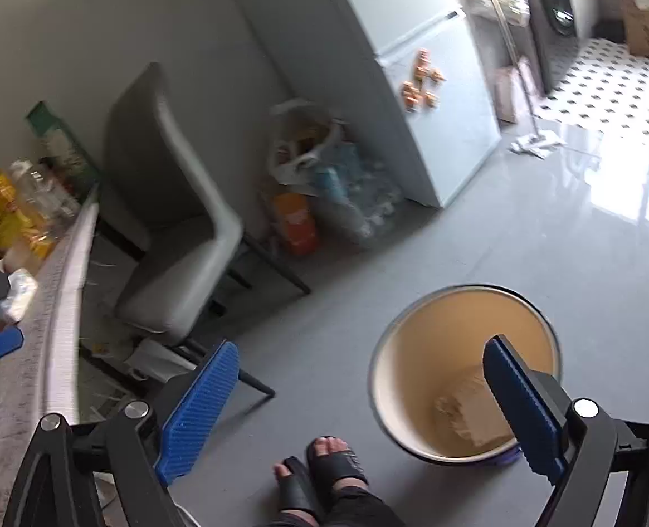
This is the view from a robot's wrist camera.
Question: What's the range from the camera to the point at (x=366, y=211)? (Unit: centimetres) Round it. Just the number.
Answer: 111

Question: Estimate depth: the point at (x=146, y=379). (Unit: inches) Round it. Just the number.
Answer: 50

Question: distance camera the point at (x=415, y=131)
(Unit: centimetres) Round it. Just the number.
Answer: 90

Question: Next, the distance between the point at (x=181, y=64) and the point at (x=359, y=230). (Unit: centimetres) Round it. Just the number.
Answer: 85

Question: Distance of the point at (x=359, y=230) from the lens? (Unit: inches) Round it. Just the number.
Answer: 45

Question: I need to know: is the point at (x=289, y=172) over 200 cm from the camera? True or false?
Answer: false

